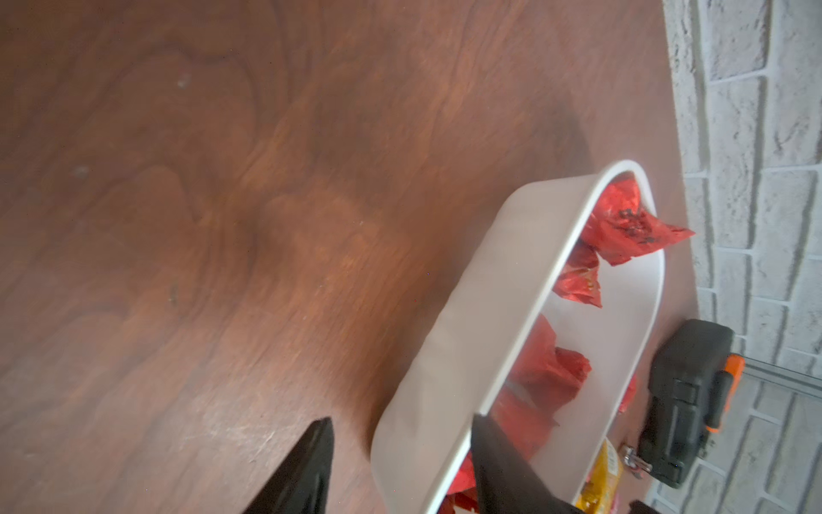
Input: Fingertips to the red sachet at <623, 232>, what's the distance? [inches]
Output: 8.2 inches.
